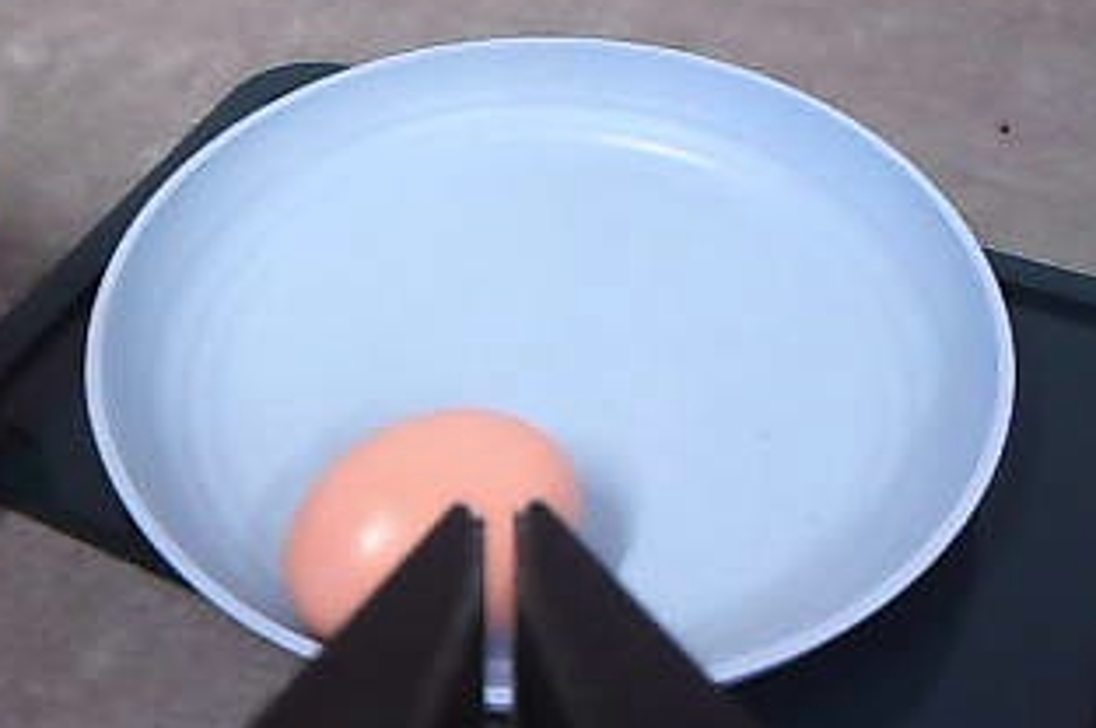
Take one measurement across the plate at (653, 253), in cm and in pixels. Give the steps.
True span ≈ 19.4 cm
Opposite edges: (94, 322), (1009, 383)
Span in pixels = √((1009 - 94)² + (383 - 322)²) = 917 px
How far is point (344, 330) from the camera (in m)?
0.37
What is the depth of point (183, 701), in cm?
31.1
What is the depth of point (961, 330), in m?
0.35
